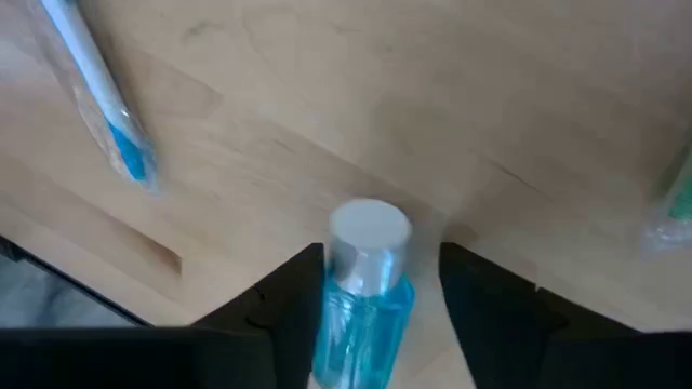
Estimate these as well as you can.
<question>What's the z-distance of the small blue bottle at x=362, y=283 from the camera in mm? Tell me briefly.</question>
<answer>In camera coordinates, the small blue bottle at x=362, y=283 has a depth of 101 mm.</answer>
